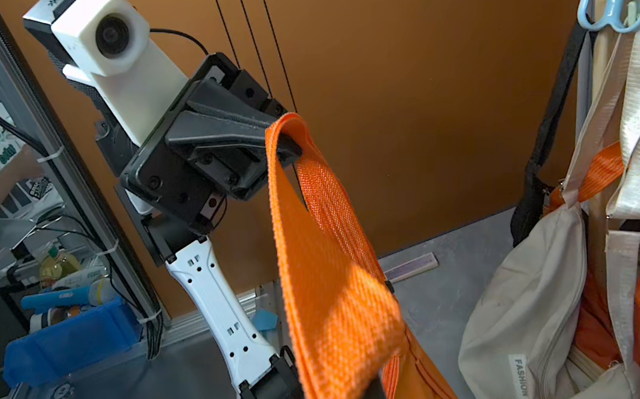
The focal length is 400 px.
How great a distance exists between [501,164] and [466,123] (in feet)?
0.476

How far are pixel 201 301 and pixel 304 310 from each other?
1.724ft

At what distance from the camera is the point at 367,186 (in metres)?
0.842

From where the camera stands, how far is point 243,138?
21.7 cm

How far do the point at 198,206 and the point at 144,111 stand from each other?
65 millimetres

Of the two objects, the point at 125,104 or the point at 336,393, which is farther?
the point at 125,104

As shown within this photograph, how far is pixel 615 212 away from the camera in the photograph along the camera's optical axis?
415 millimetres

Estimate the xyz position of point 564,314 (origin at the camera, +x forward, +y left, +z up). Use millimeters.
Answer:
(527, -321, -138)

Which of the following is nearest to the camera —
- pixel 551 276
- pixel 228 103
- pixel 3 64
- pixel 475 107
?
pixel 228 103

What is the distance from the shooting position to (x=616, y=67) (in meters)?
0.406

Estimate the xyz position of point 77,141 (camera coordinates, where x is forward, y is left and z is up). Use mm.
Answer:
(704, 409, 97)

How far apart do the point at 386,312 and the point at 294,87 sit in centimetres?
65.1

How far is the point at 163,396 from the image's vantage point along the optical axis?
0.788 metres

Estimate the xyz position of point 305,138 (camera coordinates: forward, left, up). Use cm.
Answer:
(20.9, 0.7, 3.1)

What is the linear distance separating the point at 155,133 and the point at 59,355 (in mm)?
808

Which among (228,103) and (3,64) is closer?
(228,103)

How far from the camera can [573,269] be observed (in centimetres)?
52.7

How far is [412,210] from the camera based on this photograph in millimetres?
895

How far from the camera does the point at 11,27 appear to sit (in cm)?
59.2

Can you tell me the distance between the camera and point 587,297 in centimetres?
56.6

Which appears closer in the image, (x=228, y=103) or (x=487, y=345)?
(x=228, y=103)

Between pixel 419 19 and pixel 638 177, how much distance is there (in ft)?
1.412

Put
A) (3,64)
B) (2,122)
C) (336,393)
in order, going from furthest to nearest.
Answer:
1. (2,122)
2. (3,64)
3. (336,393)
